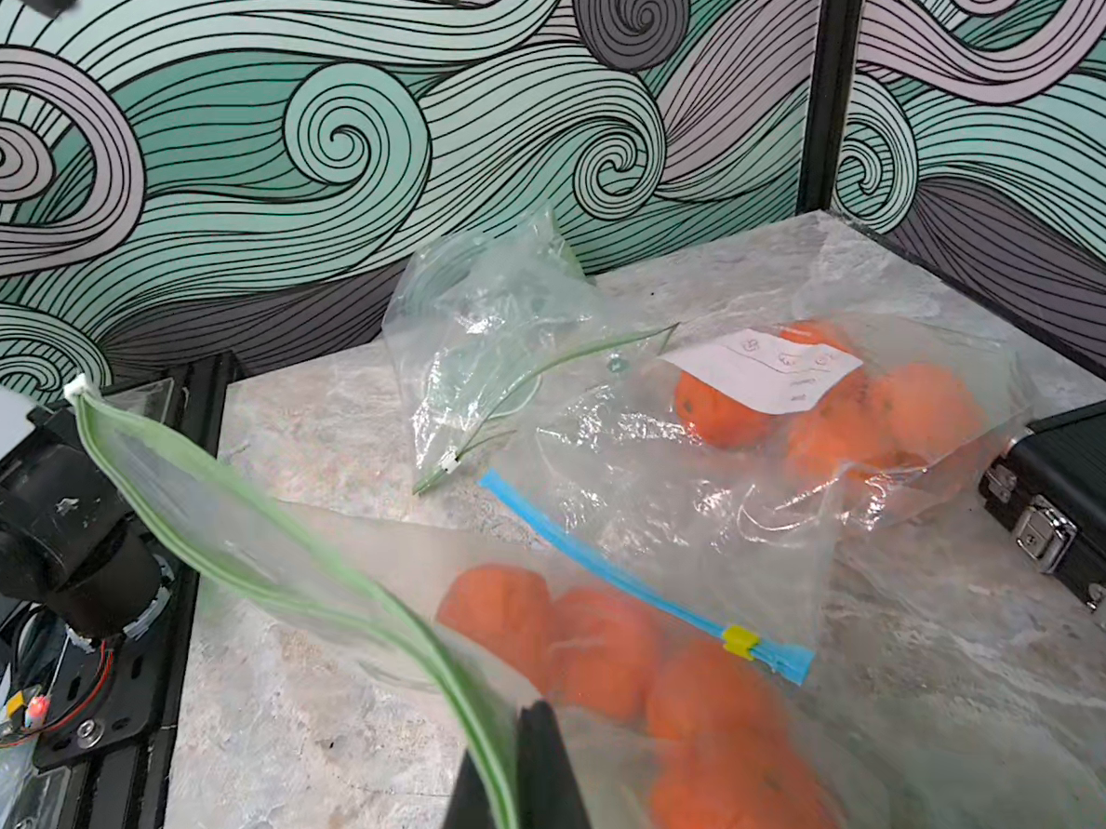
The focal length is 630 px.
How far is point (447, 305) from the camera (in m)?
0.665
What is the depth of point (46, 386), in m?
0.685
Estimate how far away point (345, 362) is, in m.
0.664
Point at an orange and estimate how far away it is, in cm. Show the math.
Location: (496, 607)
Edges: (457, 577), (549, 639)
Apparent size = √((549 - 457)² + (639 - 577)²) = 111 px
Real size ≈ 7.0 cm
Distance from the camera = focal length × real size / apparent size = 630 × 7.0 / 111 = 39.7 cm
